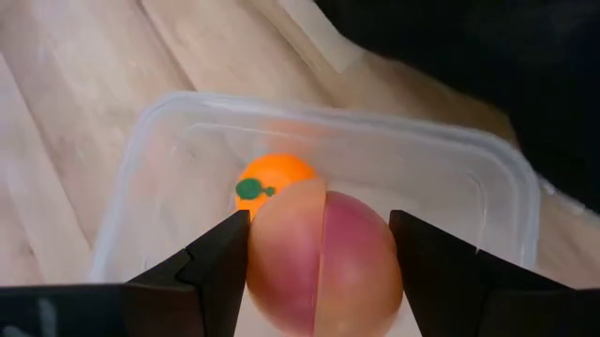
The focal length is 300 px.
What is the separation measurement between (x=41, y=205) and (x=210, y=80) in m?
0.18

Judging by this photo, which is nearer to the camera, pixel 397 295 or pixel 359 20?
pixel 397 295

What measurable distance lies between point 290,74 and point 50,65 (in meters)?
0.23

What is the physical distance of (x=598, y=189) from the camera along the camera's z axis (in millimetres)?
165

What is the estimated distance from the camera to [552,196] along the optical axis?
0.18 metres

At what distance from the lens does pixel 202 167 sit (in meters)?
0.23

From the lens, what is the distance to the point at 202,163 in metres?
0.23

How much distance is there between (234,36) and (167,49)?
60 mm

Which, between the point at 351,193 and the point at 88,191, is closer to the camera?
the point at 351,193

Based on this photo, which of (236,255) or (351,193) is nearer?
(236,255)

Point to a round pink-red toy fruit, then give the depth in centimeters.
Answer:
[322,260], 8.2 centimeters

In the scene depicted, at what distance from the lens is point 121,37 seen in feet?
0.88

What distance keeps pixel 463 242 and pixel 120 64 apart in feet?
0.96

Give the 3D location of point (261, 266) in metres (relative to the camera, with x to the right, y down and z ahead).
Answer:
(-0.011, 0.027, 0.086)

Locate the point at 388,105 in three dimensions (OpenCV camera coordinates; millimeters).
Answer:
(64, -46, 216)

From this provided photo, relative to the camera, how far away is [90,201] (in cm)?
24.5

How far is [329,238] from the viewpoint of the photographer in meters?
0.09

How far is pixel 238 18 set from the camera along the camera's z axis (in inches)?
9.81
